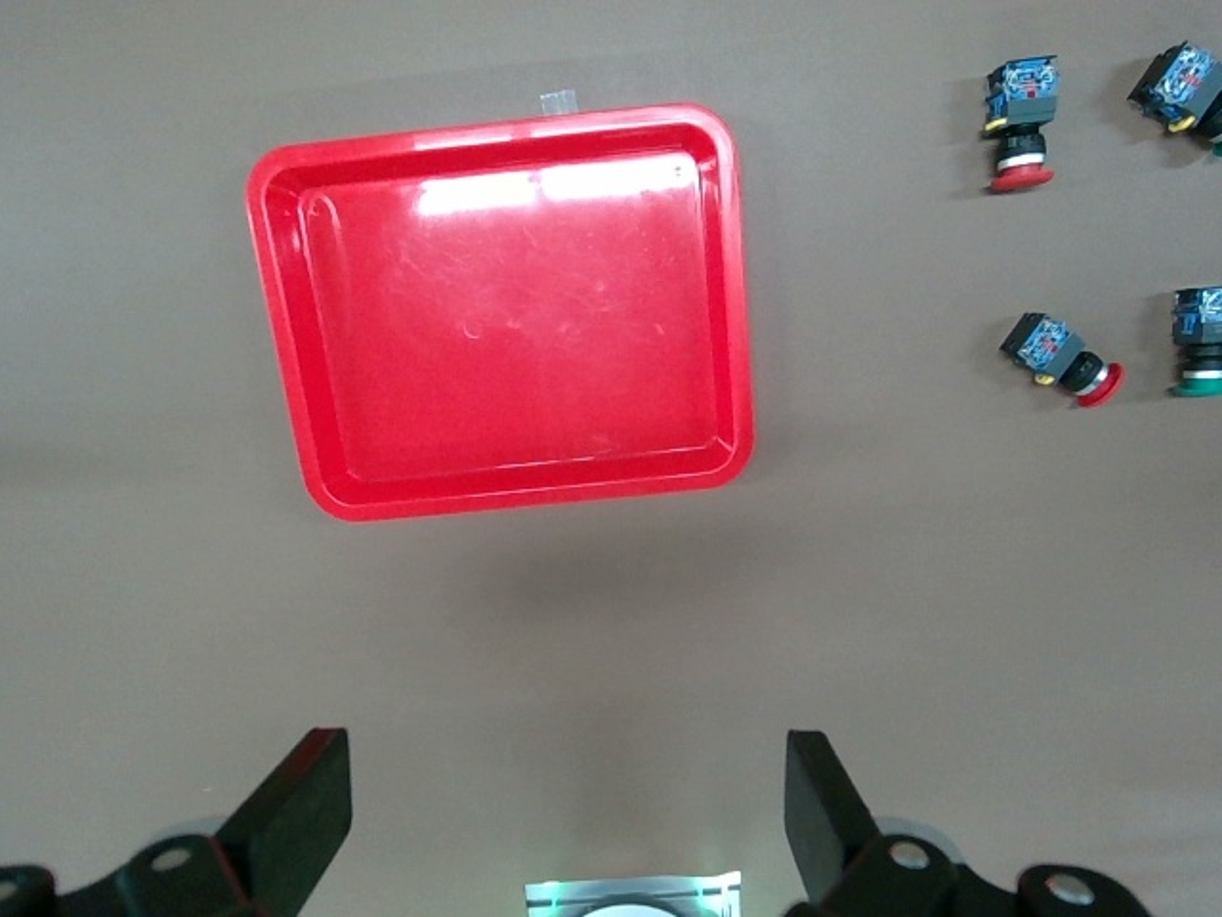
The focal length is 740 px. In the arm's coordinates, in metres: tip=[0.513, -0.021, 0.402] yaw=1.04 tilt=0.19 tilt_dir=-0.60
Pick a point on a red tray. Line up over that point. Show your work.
Red tray: at (506, 304)
Going straight down, the gripper lands at: (608, 401)
Gap right in the picture: about -0.073 m
Gap up in the picture: about 0.072 m
Picture right, in the arm's axes = (cos(yaw), sin(yaw)) = (cos(1.04), sin(1.04)) = (0.506, 0.862)
Picture up, in the arm's axes = (-sin(yaw), cos(yaw)) = (-0.862, 0.506)
Move = gap right * picture right + gap up * picture up = -0.073 * (0.506, 0.862) + 0.072 * (-0.862, 0.506) = (-0.099, -0.026) m
New position = tip + move = (0.513, -0.021) + (-0.099, -0.026) = (0.414, -0.047) m
Distance to move = sqrt((-0.099)^2 + (-0.026)^2) = 0.102 m
Already lined up (within 0.02 m)? 0.102 >= 0.02, so no
